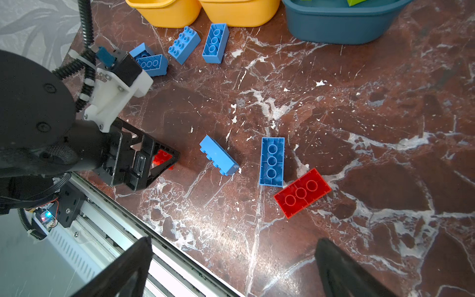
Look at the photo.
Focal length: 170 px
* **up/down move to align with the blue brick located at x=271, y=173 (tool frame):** down: 4.8 centimeters
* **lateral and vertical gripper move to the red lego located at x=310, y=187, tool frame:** right: 10.4 centimeters, then down: 4.9 centimeters
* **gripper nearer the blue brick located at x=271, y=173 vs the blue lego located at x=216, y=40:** the blue brick
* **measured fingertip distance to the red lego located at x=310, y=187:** 15.9 centimeters
